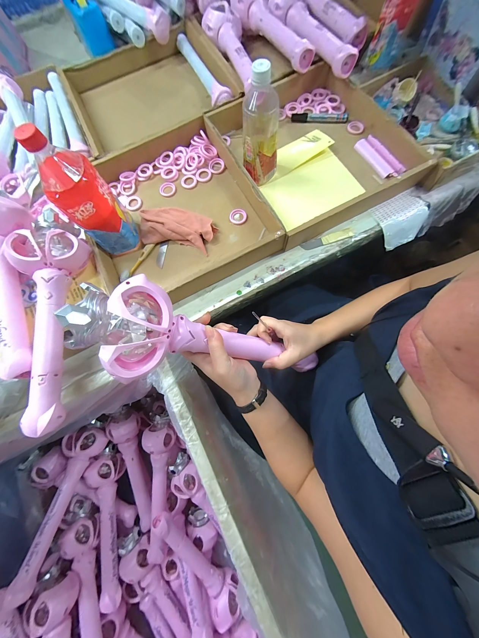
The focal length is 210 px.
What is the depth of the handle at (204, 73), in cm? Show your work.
Endpoints: (181, 33), (224, 103)
Real span ≈ 21.6 cm
Apparent span = √((224 − 181)² + (103 − 33)²) = 82 px
Distance from the camera = focal length × real span ÷ apparent span = 210 × 21.6 ÷ 82 = 55.3 cm
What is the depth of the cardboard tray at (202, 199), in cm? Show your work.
Endpoints: (156, 136), (226, 277)
Real span ≈ 33.3 cm
Apparent span = √((226 − 156)² + (277 − 136)²) = 157 px
Distance from the camera = focal length × real span ÷ apparent span = 210 × 33.3 ÷ 157 = 44.5 cm
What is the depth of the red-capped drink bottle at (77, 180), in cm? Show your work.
Endpoints: (24, 123), (122, 254)
Real span ≈ 28.6 cm
Apparent span = √((122 − 24)² + (254 − 123)²) = 164 px
Distance from the camera = focal length × real span ÷ apparent span = 210 × 28.6 ÷ 164 = 36.6 cm
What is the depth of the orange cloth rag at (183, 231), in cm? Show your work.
Endpoints: (139, 221), (216, 233)
Real span ≈ 16.7 cm
Apparent span = √((216 − 139)² + (233 − 221)²) = 78 px
Distance from the camera = focal length × real span ÷ apparent span = 210 × 16.7 ÷ 78 = 45.0 cm
